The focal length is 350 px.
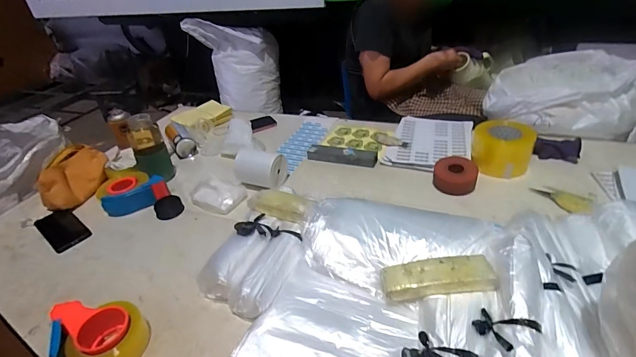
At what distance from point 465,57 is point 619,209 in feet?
2.95

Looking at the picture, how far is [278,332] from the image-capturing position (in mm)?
570

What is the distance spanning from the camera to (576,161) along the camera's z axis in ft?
3.04

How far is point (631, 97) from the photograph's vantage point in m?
1.02

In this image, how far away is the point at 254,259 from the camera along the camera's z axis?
662 millimetres

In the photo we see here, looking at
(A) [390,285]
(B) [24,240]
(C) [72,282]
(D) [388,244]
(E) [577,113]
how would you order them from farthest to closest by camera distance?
(E) [577,113] > (B) [24,240] > (C) [72,282] > (D) [388,244] > (A) [390,285]

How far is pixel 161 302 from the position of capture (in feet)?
2.21

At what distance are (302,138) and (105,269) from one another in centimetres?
65.2

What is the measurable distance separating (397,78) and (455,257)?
0.86 m

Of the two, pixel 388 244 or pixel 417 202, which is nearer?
pixel 388 244

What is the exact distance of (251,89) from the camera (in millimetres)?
2346

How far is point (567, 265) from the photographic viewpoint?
1.964ft

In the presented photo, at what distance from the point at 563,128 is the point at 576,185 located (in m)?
0.24

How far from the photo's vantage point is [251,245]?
696mm

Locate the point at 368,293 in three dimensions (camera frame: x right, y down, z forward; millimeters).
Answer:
(84, 193, 596)

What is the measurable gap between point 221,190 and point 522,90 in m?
0.94

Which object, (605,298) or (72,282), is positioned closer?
(605,298)

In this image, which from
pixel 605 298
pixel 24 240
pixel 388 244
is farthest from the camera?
pixel 24 240

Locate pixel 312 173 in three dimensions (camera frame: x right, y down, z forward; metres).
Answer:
(-0.017, -0.015, 0.975)

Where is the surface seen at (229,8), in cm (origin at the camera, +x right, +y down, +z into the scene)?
(-53.5, -102.6, 210.9)

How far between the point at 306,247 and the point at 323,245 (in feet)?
0.13

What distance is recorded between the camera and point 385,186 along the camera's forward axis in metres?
0.90

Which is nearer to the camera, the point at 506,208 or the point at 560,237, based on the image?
the point at 560,237
